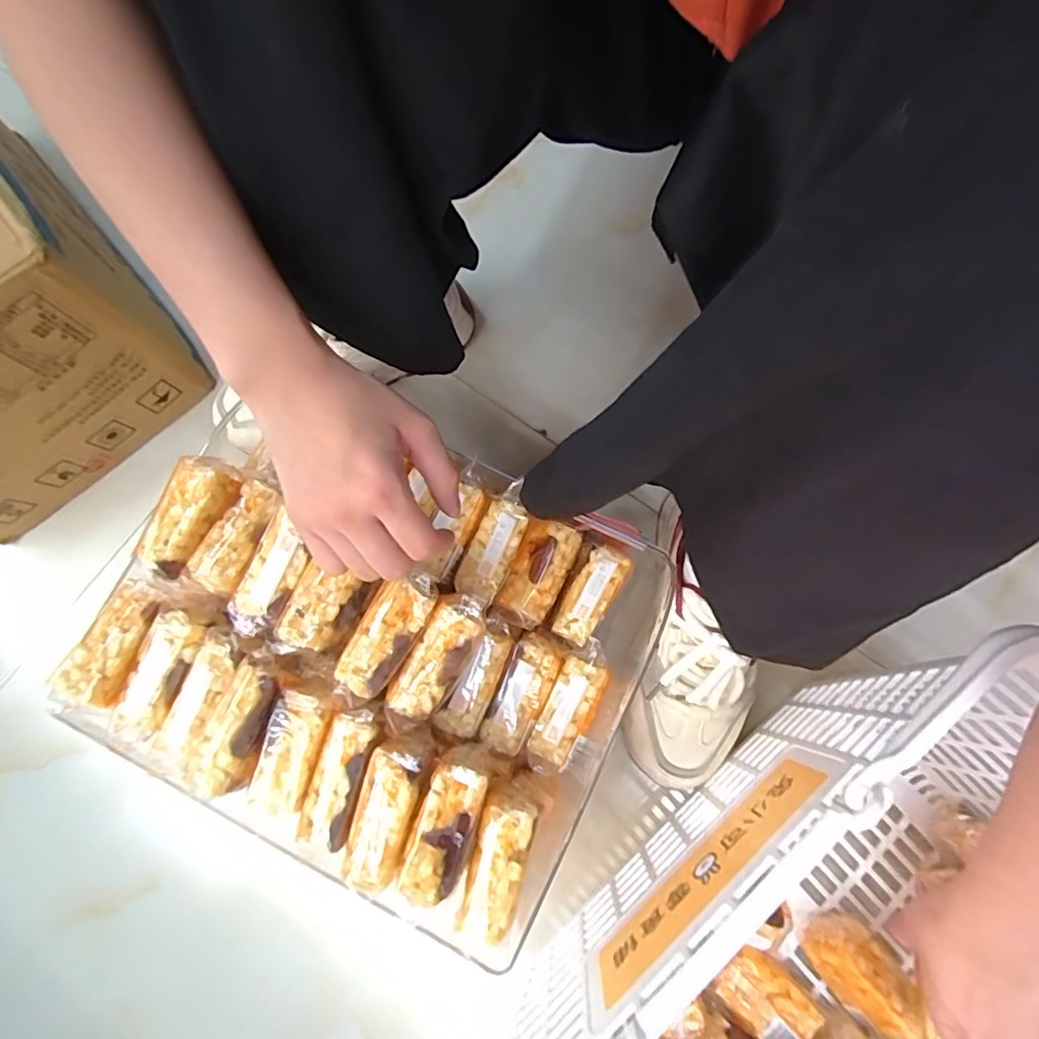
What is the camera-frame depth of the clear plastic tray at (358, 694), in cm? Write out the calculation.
Edge pixels: (146, 522), (595, 788)
True size across the view: about 35.4 cm
Size in the image = sqrt((595 - 146)^2 + (788 - 522)^2) = 522 px
Focal length: about 550 px
Distance = focal length * true size / size in the image = 550 * 35.4 / 522 = 37.3 cm
